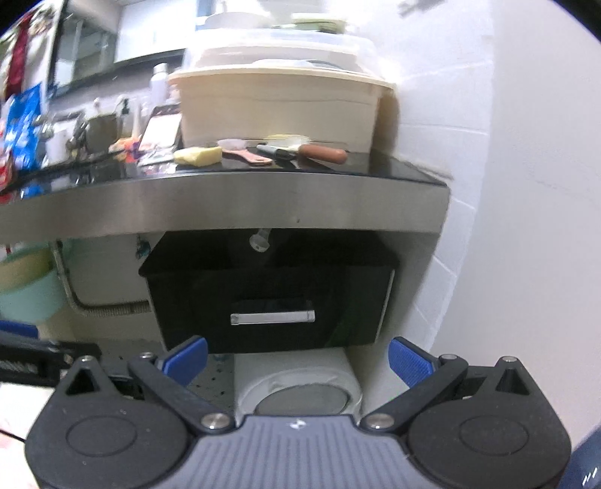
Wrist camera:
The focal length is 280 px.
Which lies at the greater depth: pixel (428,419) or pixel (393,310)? pixel (393,310)
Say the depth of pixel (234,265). 0.467 metres
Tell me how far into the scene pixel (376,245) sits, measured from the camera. 0.565 metres
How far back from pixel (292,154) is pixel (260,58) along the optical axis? 0.132 metres
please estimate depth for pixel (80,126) 0.538 metres
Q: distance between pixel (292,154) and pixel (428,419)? 0.370 metres
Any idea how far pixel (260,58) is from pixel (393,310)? 0.636 metres
